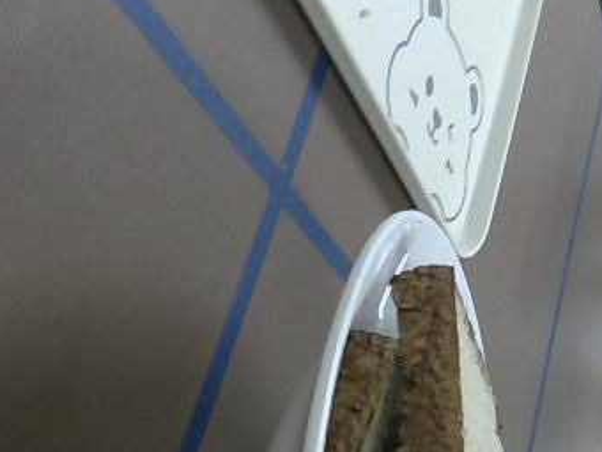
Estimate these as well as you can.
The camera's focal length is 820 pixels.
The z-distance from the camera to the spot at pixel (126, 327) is 24.3 cm.
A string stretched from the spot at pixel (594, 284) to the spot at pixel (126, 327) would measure 63.1 cm.
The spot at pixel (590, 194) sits 75.6 cm from the camera.
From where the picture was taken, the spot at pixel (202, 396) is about 27.4 cm away.
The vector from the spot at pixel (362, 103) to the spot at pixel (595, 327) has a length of 52.0 cm.
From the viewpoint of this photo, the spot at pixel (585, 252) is 74.7 cm away.
